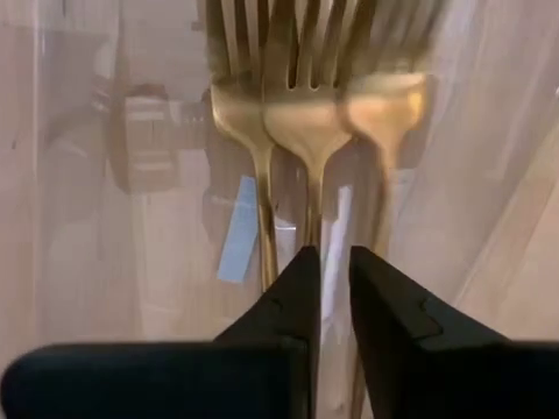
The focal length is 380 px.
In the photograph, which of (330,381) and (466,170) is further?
(330,381)

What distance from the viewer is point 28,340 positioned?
138 mm

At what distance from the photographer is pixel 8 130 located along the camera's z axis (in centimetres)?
10.8

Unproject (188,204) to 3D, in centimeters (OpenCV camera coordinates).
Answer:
(-2.8, -0.2, 11.9)

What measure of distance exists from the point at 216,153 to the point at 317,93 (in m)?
0.034

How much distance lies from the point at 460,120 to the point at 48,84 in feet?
0.389

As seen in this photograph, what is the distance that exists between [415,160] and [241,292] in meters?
0.074

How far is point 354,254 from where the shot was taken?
0.325 feet

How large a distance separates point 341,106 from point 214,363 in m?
0.081

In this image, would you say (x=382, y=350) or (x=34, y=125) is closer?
(x=382, y=350)

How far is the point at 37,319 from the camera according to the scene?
0.134 m

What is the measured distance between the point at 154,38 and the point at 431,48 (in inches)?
2.95

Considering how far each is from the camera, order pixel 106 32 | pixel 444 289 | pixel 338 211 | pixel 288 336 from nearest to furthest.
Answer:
pixel 288 336 → pixel 106 32 → pixel 338 211 → pixel 444 289

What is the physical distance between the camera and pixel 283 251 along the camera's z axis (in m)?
0.125

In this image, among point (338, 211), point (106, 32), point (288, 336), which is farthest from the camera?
point (338, 211)

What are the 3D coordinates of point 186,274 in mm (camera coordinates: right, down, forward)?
(-31, 22, 130)

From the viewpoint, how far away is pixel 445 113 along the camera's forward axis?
113 mm

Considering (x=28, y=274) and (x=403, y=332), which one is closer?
(x=403, y=332)

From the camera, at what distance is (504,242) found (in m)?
0.134

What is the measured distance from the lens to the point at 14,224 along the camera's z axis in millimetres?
119

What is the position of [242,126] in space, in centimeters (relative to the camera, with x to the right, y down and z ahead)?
(-1.0, -2.2, 10.3)

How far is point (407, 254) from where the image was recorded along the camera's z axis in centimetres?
13.3
